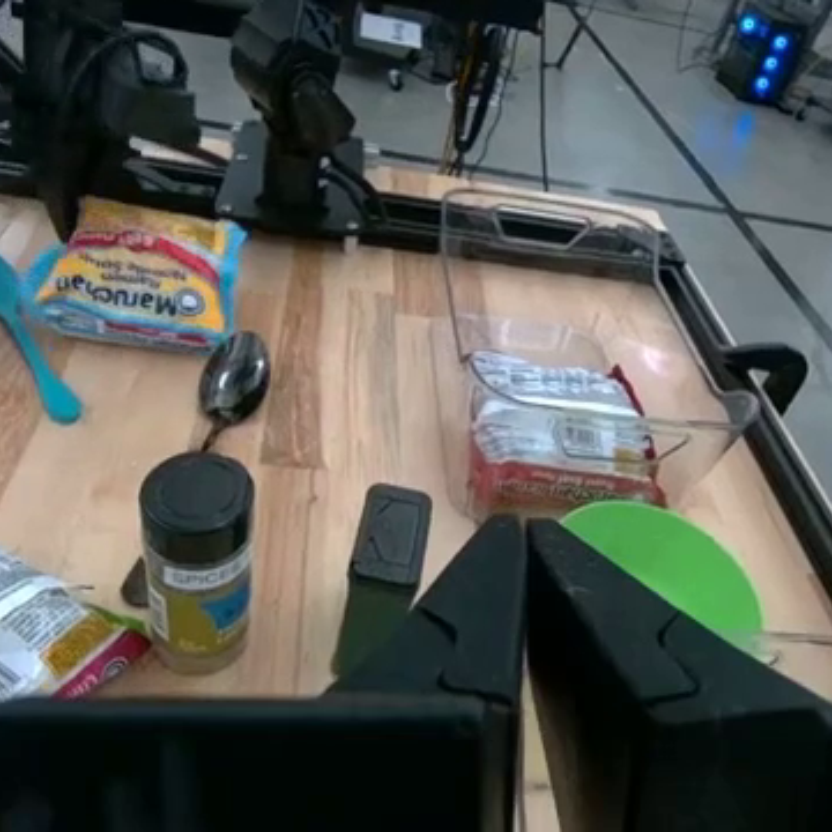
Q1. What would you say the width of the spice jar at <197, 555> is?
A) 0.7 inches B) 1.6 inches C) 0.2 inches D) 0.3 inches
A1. B

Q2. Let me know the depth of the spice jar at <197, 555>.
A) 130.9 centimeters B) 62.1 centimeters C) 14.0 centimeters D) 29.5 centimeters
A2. D

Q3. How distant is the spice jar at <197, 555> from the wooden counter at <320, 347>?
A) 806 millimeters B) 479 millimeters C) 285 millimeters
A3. C

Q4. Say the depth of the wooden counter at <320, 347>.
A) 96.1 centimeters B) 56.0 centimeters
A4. B

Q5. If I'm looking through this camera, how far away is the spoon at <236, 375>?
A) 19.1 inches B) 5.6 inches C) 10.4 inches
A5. A

